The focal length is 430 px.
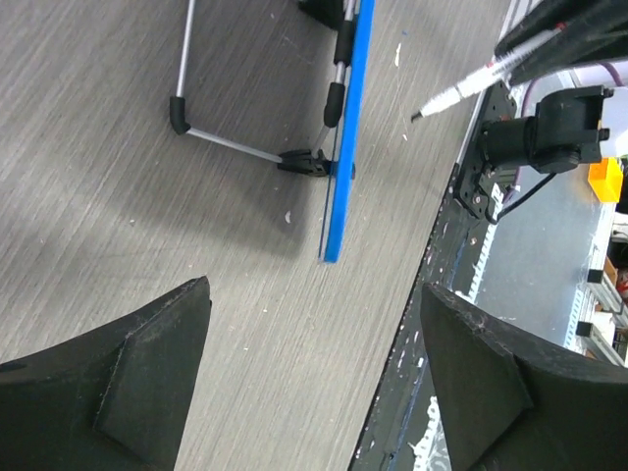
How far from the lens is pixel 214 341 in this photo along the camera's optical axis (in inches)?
13.12

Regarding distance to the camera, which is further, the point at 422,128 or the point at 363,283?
the point at 422,128

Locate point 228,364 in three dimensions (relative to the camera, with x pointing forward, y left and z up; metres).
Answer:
(0.341, 0.069, -0.104)

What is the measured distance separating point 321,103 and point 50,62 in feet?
0.713

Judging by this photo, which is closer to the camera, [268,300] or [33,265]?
[33,265]

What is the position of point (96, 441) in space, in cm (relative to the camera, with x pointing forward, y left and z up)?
(7.5, 3.8, -3.6)

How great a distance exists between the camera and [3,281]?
9.72 inches

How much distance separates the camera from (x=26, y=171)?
9.95 inches

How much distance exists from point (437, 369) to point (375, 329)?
331 millimetres

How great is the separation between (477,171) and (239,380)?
40.3 cm

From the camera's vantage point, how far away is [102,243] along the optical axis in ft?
0.920

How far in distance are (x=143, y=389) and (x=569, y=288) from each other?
873 millimetres

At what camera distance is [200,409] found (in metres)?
0.327

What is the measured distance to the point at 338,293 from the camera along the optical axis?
1.364ft

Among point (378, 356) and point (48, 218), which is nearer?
point (48, 218)

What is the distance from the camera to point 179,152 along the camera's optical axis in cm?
31.1

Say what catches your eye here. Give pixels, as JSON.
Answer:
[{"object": "thin wire stand", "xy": [230, 142]}]

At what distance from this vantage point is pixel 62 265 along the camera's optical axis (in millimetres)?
266
